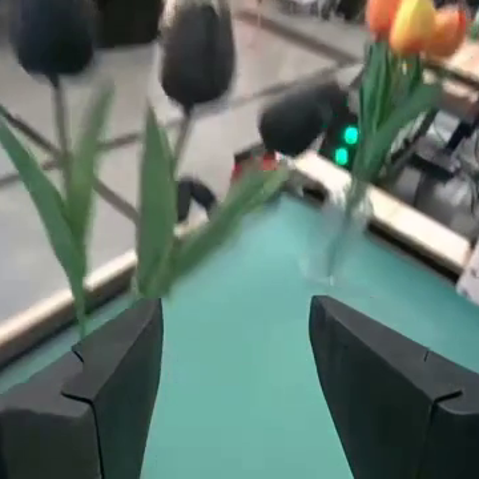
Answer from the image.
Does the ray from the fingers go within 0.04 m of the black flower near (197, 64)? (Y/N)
N

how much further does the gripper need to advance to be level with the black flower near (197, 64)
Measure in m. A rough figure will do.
about 0.10 m

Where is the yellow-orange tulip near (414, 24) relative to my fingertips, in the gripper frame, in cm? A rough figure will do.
right 16 cm, up 10 cm, forward 29 cm

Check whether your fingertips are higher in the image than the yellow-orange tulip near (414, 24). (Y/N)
N

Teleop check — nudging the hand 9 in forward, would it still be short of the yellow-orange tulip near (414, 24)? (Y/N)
Y

